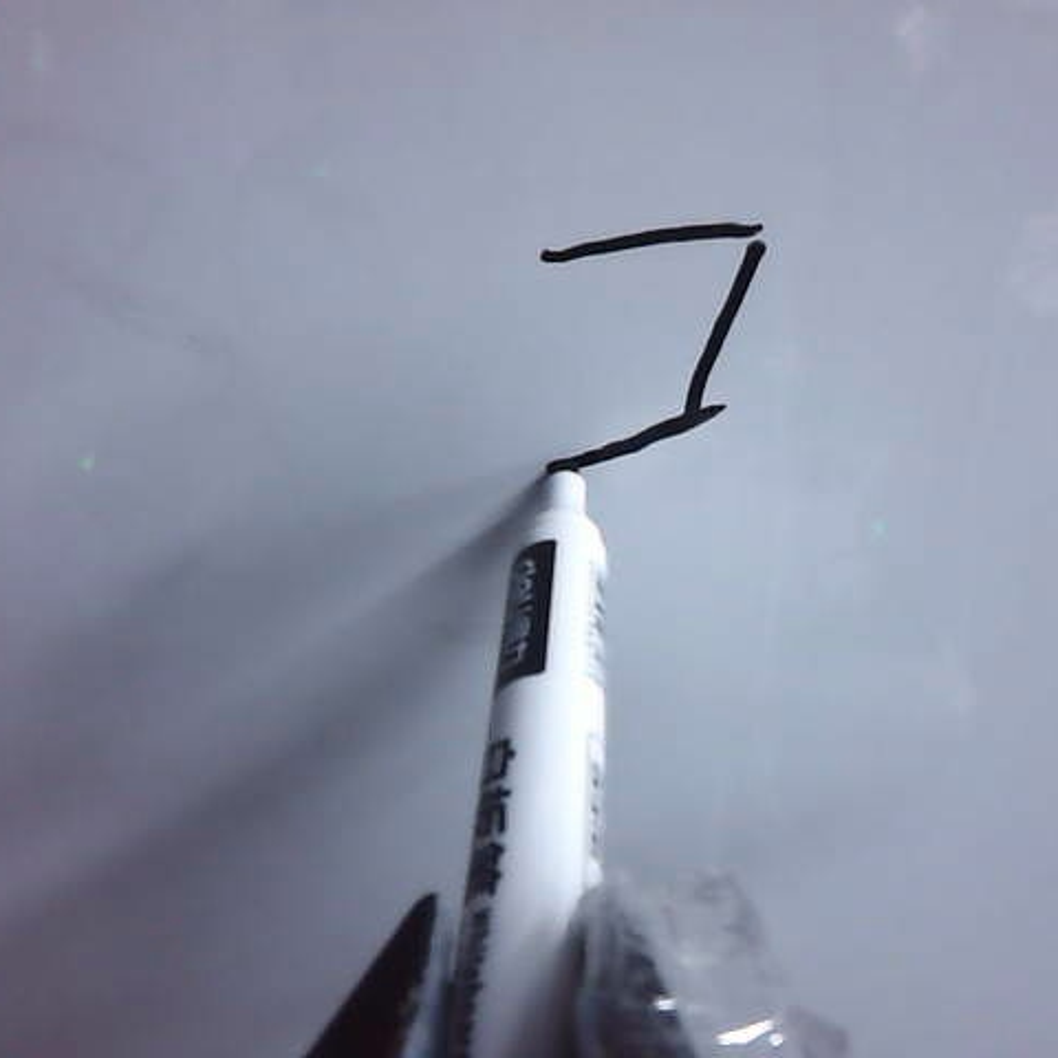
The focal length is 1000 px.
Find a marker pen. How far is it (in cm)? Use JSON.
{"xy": [534, 849], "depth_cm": 10.1}
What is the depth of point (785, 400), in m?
0.17
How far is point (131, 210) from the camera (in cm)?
16.5
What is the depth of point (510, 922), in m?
0.09
